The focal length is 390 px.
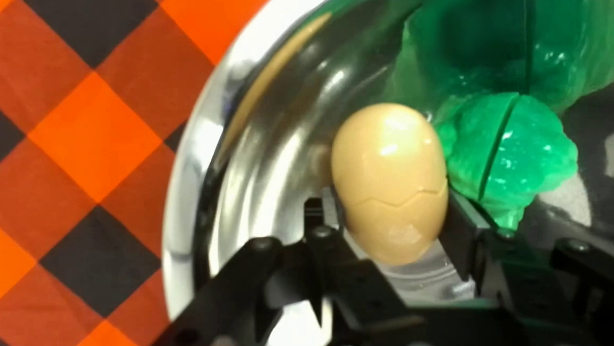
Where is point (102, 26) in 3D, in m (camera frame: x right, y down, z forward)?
(-0.089, -0.064, 0.172)

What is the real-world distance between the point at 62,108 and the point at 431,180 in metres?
0.160

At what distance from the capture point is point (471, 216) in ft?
0.457

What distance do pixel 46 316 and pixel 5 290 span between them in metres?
0.022

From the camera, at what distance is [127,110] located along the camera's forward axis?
178mm

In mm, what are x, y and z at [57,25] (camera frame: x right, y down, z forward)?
(-107, -63, 170)

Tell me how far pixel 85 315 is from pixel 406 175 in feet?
0.544

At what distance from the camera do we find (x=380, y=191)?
0.134 metres

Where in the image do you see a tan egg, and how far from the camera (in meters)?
(392,174), 0.133 meters

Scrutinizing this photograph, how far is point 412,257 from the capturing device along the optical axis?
144mm

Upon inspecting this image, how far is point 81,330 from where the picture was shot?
0.192m

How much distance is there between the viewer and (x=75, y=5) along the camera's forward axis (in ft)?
0.557

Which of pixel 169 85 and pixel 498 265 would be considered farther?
pixel 169 85

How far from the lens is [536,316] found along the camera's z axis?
0.083 m

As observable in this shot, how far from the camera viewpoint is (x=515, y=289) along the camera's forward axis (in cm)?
9.3

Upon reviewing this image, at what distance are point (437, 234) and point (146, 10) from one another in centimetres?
15.4

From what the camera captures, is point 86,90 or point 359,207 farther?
point 86,90

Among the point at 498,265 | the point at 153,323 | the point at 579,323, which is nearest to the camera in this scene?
the point at 579,323
